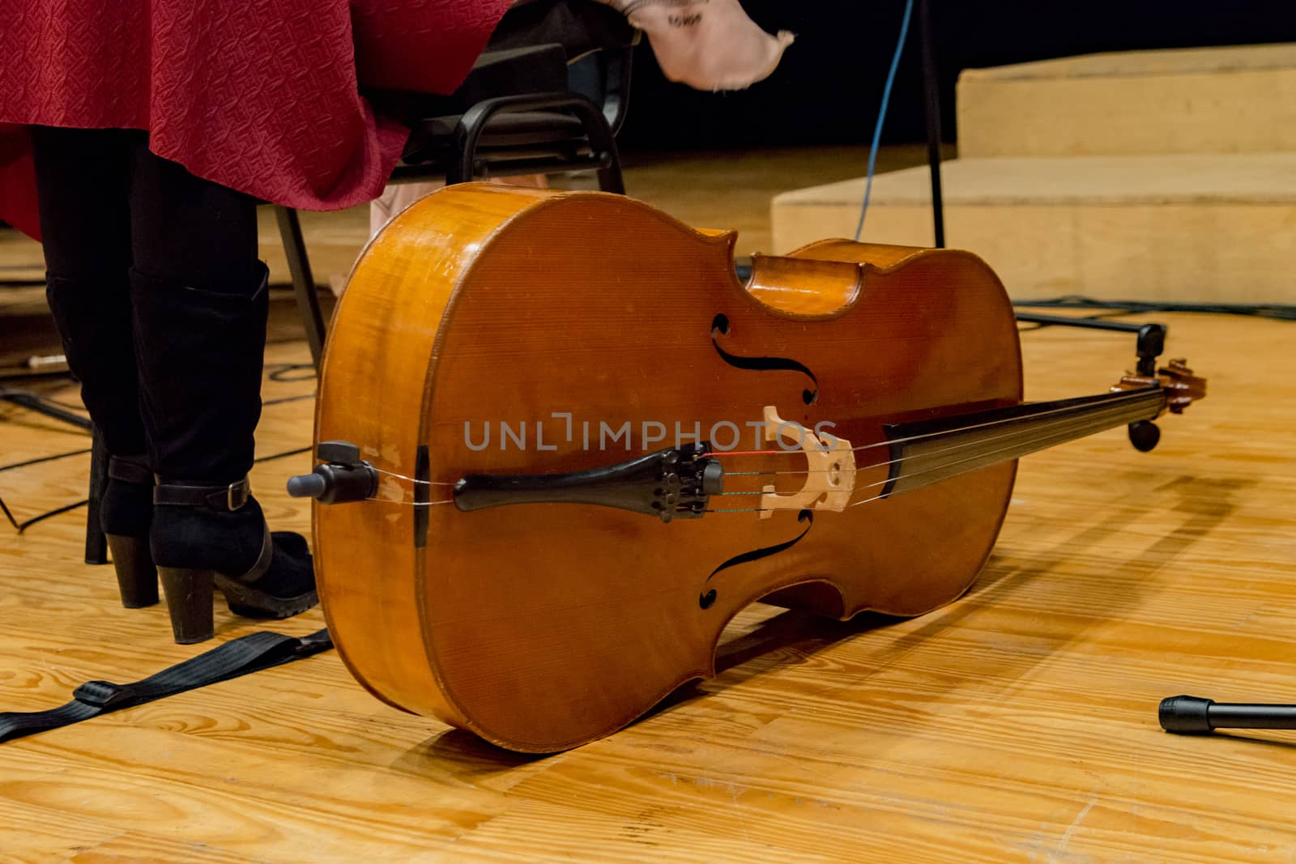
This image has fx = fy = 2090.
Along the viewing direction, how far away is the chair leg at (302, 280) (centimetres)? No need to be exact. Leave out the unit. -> 250
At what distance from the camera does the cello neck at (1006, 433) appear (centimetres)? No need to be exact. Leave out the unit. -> 202
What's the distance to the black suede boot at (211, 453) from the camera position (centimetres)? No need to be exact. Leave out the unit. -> 200
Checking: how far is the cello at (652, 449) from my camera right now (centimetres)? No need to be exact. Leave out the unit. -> 179
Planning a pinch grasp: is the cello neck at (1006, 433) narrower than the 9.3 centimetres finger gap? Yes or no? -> yes
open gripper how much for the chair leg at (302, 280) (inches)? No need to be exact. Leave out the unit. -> 1
